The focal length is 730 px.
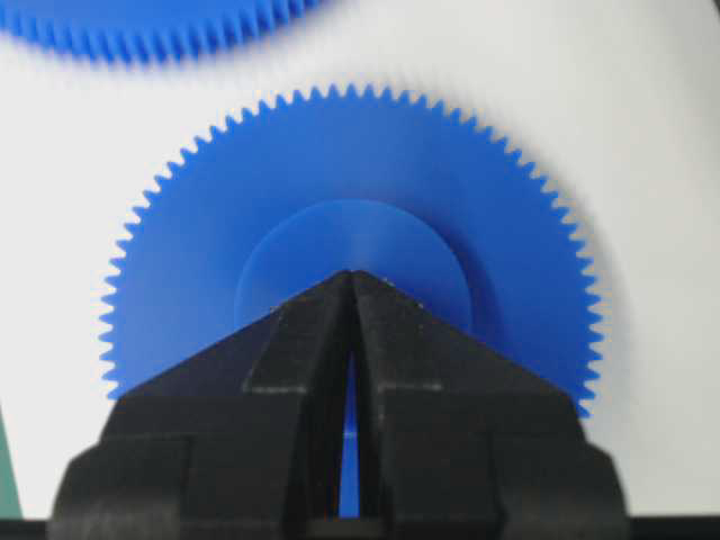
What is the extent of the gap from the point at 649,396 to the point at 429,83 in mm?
102

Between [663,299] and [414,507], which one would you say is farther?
[663,299]

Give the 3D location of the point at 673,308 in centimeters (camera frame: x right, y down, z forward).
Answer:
(8.4, 0.7, 19.2)

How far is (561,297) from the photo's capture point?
169mm

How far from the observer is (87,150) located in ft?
0.678

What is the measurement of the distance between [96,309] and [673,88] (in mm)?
169

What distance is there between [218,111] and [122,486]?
6.16 inches

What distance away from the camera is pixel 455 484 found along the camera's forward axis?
6.6 centimetres

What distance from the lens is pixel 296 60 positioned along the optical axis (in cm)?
20.5

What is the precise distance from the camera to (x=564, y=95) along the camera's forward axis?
200 millimetres

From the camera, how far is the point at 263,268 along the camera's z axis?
6.54 inches

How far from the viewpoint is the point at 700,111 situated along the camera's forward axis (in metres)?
0.197

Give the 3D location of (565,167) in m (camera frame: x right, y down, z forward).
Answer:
(0.057, -0.031, 0.198)

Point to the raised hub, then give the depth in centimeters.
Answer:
(351,262), 16.4 centimeters

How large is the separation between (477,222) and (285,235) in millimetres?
44

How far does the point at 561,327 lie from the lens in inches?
6.66

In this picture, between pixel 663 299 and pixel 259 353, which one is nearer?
pixel 259 353

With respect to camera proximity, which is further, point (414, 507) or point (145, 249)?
point (145, 249)
